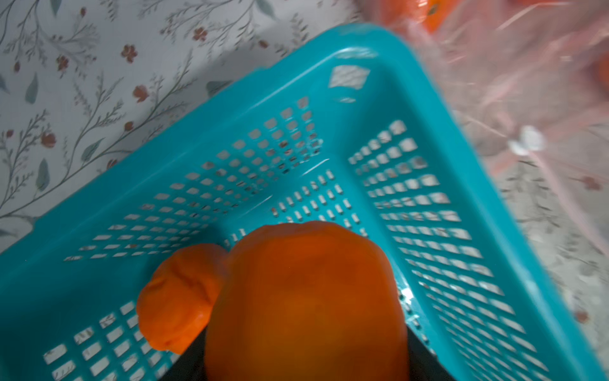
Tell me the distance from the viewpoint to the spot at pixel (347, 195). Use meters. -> Approximately 0.200 metres
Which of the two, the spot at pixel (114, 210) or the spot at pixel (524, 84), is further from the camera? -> The spot at pixel (524, 84)
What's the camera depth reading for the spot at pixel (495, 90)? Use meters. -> Approximately 0.197 metres
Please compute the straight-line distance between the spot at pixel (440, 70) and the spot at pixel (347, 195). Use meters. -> Approximately 0.139 metres
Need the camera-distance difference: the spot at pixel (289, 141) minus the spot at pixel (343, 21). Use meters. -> Approximately -0.057 metres
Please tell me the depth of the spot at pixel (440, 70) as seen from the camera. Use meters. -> Approximately 0.199 metres
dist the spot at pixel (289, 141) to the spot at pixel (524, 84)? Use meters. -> Approximately 0.226 metres
